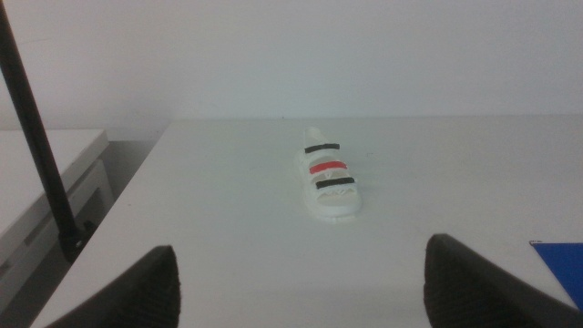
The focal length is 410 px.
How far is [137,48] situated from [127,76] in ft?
0.160

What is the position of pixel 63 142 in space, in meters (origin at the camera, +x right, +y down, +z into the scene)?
(-0.325, -0.031, 0.592)

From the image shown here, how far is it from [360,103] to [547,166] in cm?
26.7

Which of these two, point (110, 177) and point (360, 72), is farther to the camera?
point (110, 177)

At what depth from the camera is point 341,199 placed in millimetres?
434

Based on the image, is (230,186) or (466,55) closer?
(230,186)

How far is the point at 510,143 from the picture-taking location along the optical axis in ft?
1.887

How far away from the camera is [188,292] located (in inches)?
13.25

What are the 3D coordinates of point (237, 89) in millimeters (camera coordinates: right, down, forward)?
(-84, -116, 642)

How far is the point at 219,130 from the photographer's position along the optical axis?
64.2cm

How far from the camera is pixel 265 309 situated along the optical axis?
1.047 feet

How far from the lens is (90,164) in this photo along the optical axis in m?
0.585

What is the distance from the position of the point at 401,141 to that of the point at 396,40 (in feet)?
0.487

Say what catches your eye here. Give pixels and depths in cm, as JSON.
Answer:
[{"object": "shoe", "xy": [330, 182], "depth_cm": 42.9}, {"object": "black pole", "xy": [41, 145], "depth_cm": 43.8}]

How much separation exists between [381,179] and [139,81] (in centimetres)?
39.9

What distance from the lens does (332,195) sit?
436mm

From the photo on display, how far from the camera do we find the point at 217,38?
606 millimetres

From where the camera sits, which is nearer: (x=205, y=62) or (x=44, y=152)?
(x=44, y=152)
